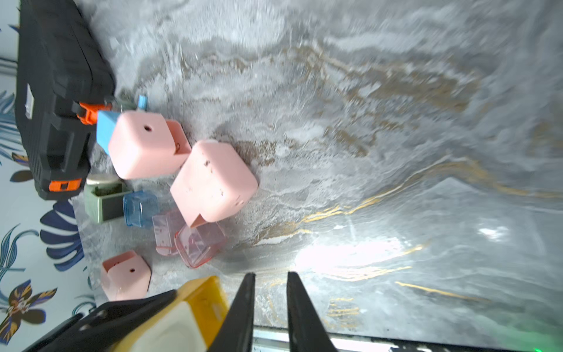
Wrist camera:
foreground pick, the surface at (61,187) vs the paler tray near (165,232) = paler tray near (165,232)
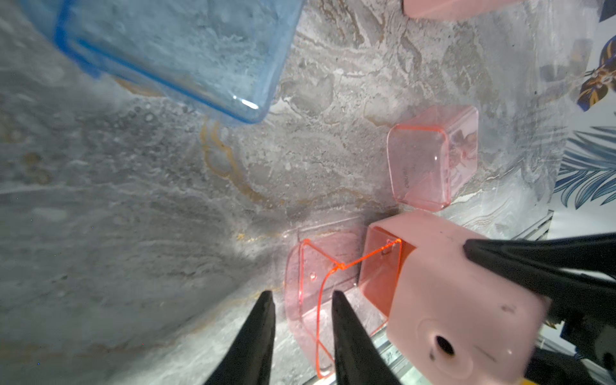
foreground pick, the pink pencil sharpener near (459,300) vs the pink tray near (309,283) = pink pencil sharpener
